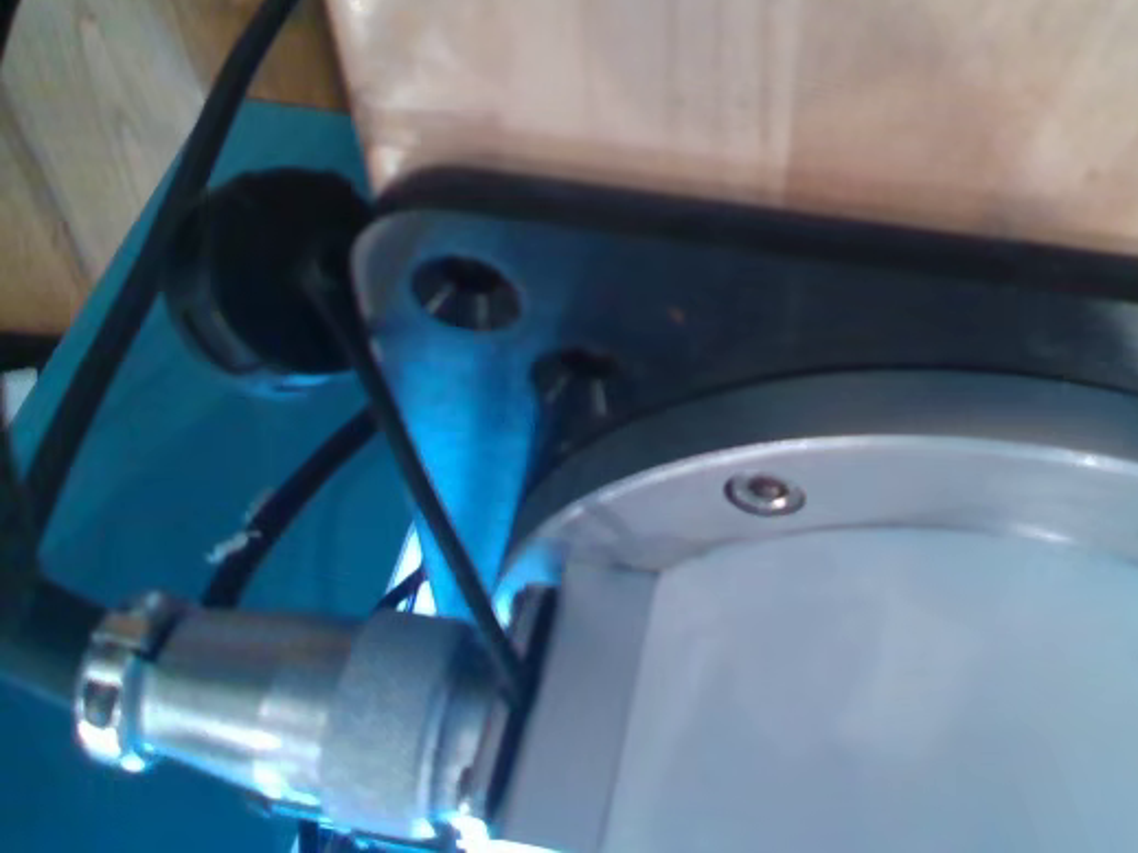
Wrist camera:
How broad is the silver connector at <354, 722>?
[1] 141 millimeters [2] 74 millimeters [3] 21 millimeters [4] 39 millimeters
[3] 21 millimeters
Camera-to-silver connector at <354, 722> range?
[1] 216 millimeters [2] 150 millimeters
[2] 150 millimeters
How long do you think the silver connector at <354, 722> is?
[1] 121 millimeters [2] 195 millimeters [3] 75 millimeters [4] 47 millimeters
[4] 47 millimeters
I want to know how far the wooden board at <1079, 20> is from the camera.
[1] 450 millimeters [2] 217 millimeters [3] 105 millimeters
[3] 105 millimeters
